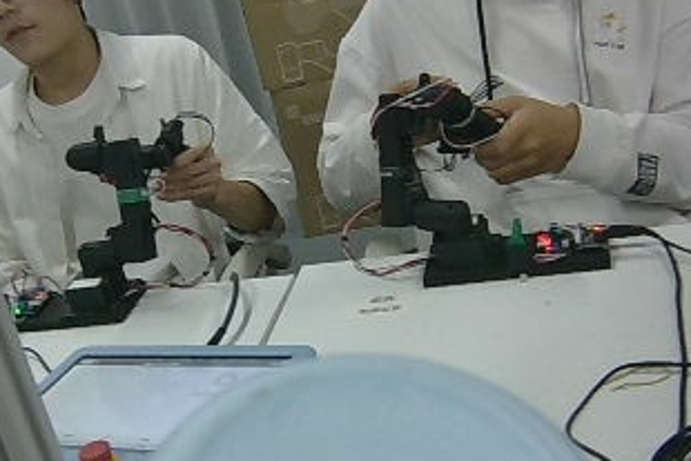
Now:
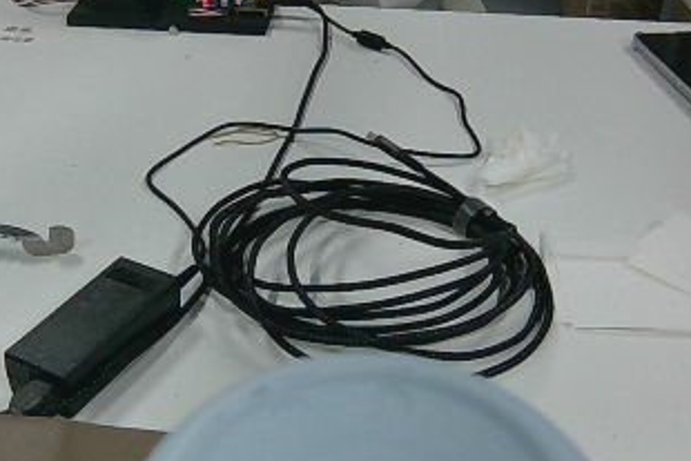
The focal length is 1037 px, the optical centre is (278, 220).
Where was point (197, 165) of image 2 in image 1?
[607, 414]
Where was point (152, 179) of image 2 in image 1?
[572, 434]
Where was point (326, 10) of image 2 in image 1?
[662, 233]
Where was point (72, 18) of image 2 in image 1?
[427, 281]
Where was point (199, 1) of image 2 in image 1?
[541, 246]
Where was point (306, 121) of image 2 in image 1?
out of view
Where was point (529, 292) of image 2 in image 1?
out of view
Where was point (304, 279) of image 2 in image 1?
out of view
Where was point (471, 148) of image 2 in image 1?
out of view
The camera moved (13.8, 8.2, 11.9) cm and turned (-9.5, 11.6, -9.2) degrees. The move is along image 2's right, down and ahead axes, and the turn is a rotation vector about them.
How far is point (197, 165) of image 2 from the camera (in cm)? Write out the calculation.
In image 1: (607, 414)
Lens distortion: small
With the camera's turn undone = (607, 414) rotated by (9.5, -11.6, 9.2) degrees = (364, 267)
Parallax in x = 364 - 197 = 167 px
Pixels from centre = 364 - 278 = 86 px
Depth = (focal length * move right - pixels from centre * move ahead) / parallax = (1037 * 13.8 - 86 * 11.9) / 167 = (14310.6 - 1023.4) / 167 = 13287.2 / 167 = 79.6 cm
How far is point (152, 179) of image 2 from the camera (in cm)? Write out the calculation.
In image 1: (572, 434)
Lens distortion: small
With the camera's turn undone = (572, 434) rotated by (9.5, -11.6, 9.2) degrees = (329, 281)
Parallax in x = 329 - 152 = 177 px
Pixels from centre = 329 - 278 = 51 px
Depth = (focal length * move right - pixels from centre * move ahead) / parallax = (1037 * 13.8 - 51 * 11.9) / 177 = (14310.6 - 606.9) / 177 = 13703.7 / 177 = 77.4 cm
